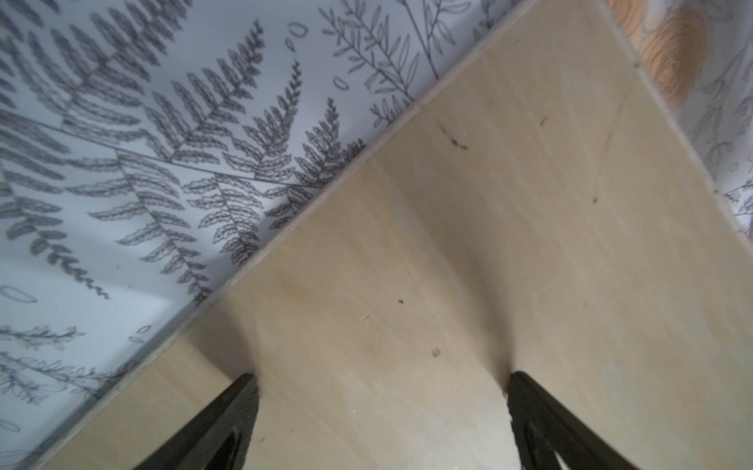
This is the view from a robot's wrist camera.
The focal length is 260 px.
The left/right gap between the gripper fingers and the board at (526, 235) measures 2.1 inches to the right.
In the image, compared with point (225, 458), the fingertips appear higher.
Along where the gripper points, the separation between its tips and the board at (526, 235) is 0.9 inches.
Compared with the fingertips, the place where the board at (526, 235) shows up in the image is higher.
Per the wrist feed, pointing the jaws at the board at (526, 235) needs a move up.
